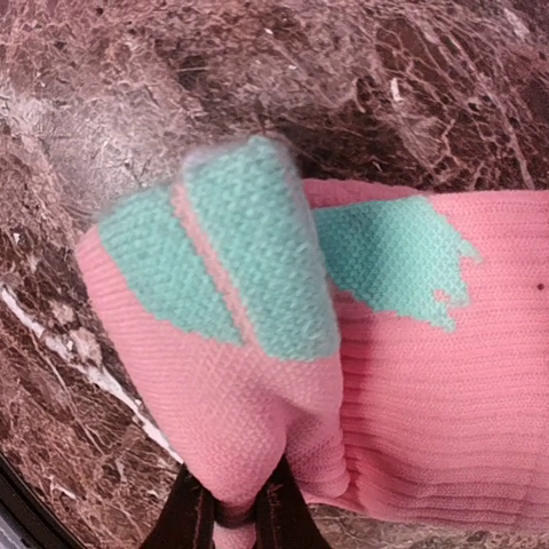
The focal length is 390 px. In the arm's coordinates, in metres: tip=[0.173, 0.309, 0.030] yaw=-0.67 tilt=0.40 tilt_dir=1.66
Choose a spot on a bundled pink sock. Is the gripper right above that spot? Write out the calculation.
Bundled pink sock: at (468, 374)
Spot straight below the gripper: (252, 435)
Error right in the image ≈ 0.051 m
Error up in the image ≈ 0.035 m
Image right, in the arm's axes = (cos(yaw), sin(yaw)) = (cos(-0.67), sin(-0.67)) = (0.784, -0.621)
Image up, in the arm's axes = (-sin(yaw), cos(yaw)) = (0.621, 0.784)
Move = error right × image right + error up × image up = 0.051 × (0.784, -0.621) + 0.035 × (0.621, 0.784) = (0.062, -0.004) m
New position = tip + move = (0.173, 0.309) + (0.062, -0.004) = (0.235, 0.305) m
Length of the move = √(0.062² + (-0.004)²) = 0.062 m
Lined up (within 0.02 m)? 0.062 ≥ 0.02, so no
